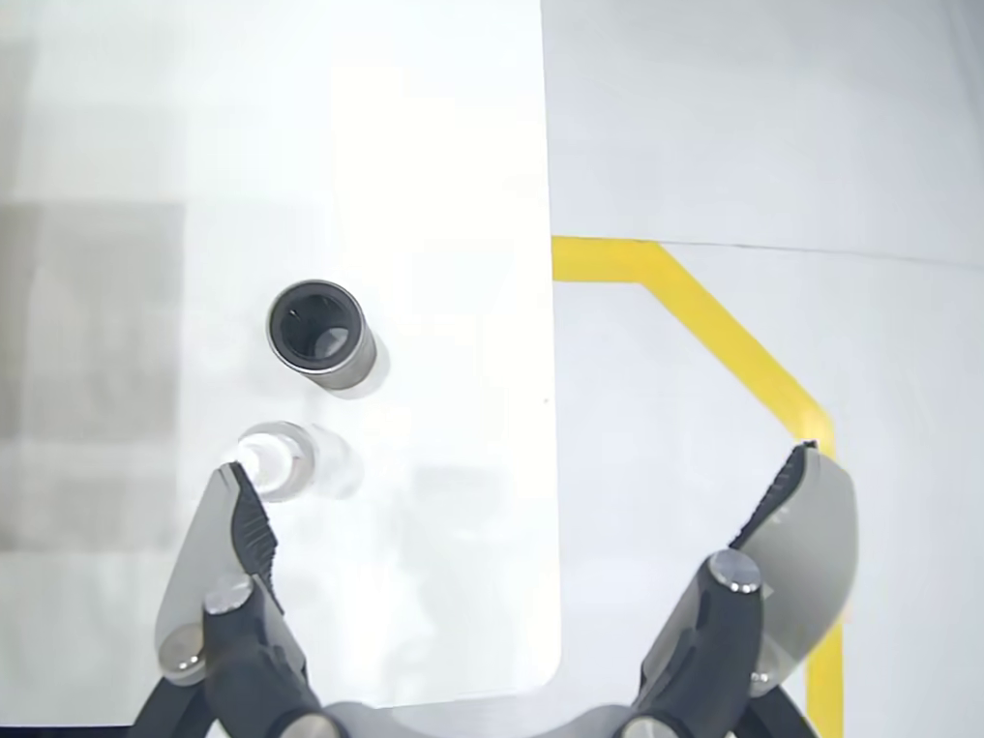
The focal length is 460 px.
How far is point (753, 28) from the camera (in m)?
1.06
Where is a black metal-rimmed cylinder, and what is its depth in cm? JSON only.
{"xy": [320, 335], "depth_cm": 31.0}
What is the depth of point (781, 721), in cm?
7.7
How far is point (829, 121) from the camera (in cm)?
106.4
